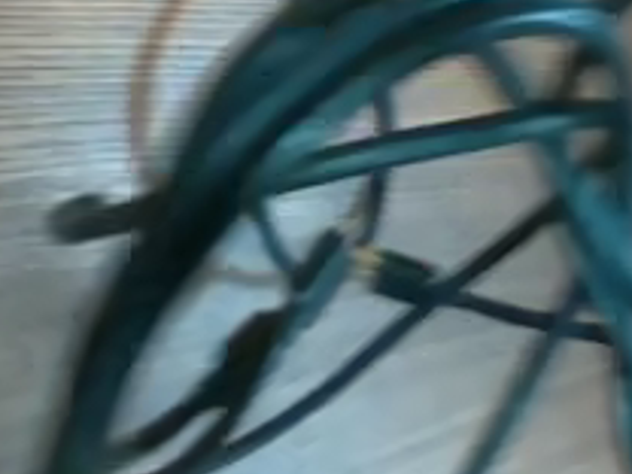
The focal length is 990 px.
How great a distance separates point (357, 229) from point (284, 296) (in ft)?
0.140

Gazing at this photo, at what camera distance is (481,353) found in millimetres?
432

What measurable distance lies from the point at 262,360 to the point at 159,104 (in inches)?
3.77

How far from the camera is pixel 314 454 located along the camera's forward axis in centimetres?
35.8

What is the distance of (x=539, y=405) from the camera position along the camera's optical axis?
1.536 feet

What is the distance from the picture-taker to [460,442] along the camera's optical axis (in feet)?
1.395

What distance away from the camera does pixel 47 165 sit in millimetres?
271

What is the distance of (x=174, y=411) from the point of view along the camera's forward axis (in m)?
0.310

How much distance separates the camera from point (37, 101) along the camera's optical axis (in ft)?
0.877

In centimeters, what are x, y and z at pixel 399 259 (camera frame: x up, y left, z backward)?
(-0.9, -3.1, -38.7)

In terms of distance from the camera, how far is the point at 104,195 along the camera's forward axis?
0.285 m

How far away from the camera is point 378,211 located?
0.375 m

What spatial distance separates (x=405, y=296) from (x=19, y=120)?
7.09 inches

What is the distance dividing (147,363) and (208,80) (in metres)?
0.091

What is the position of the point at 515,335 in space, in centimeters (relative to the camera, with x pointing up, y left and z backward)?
(-4.4, -8.7, -44.9)

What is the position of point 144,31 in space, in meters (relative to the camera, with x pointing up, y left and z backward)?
(0.061, 0.052, -0.292)
